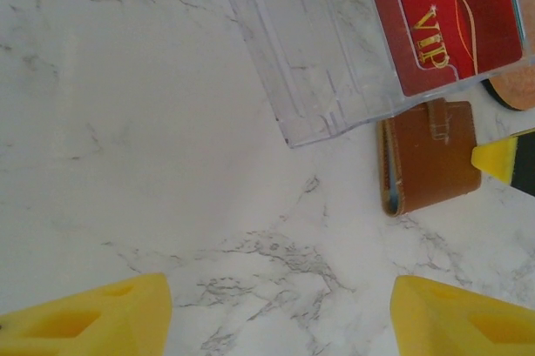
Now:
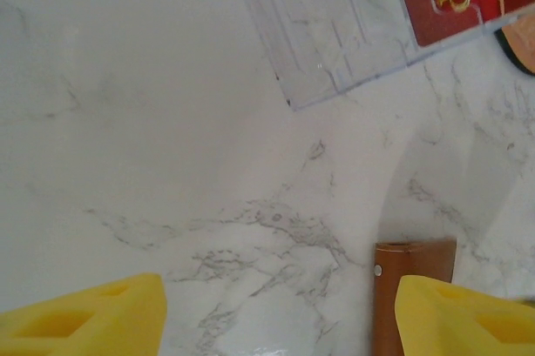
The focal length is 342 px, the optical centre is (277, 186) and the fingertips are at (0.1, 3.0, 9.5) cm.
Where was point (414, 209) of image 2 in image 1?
[401, 236]
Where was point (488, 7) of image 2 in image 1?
[463, 67]
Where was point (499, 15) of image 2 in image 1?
[473, 74]
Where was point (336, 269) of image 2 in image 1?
[328, 294]
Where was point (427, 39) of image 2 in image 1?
[411, 90]
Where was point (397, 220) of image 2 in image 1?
[385, 247]
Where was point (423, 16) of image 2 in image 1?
[407, 71]
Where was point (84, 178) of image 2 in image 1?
[103, 213]
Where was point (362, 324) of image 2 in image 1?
[352, 345]
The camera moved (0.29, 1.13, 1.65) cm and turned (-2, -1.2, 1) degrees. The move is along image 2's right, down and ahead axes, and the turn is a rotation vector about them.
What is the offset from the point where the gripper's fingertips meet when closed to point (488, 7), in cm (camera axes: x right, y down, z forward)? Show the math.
Match in image 1: (463, 67)
Lens distortion: small
Corrected for the turn = (463, 67) rotated by (2, 1.2, -1) degrees = (473, 49)
Disparity in y = 49 - 7 = 42 px
Pixels from centre = 49 - 186 = -137 px
Depth = (focal length * move down - pixels from centre * move ahead) / disparity = (342 * 1.13 - (-137) * 1.65) / 42 = (386.46 - (-226.05)) / 42 = 612.51 / 42 = 14.6 cm
Right of the camera: about 9.1 cm
Down from the camera: about -7.8 cm
Offset = (right, down, depth) - fingertips = (9.1, -7.8, 14.6) - (0.1, 3.0, 9.5) = (9.0, -10.8, 5.1) cm
Would closing now pinch that exact spot? no
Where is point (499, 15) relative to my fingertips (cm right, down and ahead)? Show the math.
Match in image 1: (473, 74)
Lens distortion: small
Corrected for the turn = (473, 74) rotated by (2, 1.2, -1) degrees = (483, 56)
Disparity in y = 56 - 15 = 41 px
Pixels from centre = 56 - 186 = -130 px
Depth = (focal length * move down - pixels from centre * move ahead) / disparity = (342 * 1.13 - (-130) * 1.65) / 41 = (386.46 - (-214.5)) / 41 = 600.96 / 41 = 14.7 cm
Right of the camera: about 9.7 cm
Down from the camera: about -7.5 cm
Offset = (right, down, depth) - fingertips = (9.7, -7.5, 14.7) - (0.1, 3.0, 9.5) = (9.6, -10.5, 5.2) cm
Would closing now pinch that exact spot? no
